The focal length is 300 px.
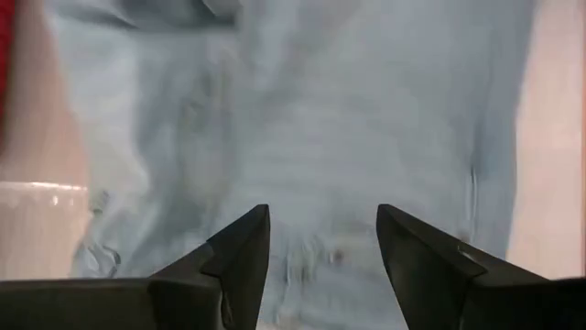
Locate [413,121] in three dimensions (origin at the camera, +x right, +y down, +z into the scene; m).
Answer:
(0.100, -0.039, 0.252)

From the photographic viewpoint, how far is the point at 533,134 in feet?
0.81

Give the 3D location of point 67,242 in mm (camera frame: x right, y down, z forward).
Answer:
(-252, 82, 323)

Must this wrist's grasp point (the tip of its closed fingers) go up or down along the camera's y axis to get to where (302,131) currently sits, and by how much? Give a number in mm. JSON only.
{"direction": "up", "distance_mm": 51}

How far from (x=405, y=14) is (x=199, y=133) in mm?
224

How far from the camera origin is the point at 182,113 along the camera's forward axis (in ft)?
0.99

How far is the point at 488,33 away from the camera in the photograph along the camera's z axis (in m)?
0.26

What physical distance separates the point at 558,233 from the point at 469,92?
0.441 feet

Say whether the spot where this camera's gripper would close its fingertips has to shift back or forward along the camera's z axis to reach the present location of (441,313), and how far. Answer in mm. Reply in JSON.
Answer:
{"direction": "back", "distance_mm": 43}

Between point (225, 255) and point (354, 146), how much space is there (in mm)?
202

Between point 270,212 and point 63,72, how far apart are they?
0.992 feet

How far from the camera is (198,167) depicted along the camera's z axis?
0.965 ft

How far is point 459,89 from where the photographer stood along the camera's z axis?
25.5cm

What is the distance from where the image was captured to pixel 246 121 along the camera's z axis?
0.929 feet

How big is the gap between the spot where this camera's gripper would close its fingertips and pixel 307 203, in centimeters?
14.9

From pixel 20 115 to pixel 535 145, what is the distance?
540 mm

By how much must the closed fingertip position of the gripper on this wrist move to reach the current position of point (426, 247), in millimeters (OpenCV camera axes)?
(22, 0, -38)

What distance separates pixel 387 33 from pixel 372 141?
101 mm

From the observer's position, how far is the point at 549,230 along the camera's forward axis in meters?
0.24

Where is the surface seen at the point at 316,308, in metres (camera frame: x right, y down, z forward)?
(0.017, 0.119, 0.249)

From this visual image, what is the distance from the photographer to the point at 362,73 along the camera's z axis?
0.26 metres

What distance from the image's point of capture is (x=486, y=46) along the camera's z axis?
0.846 ft
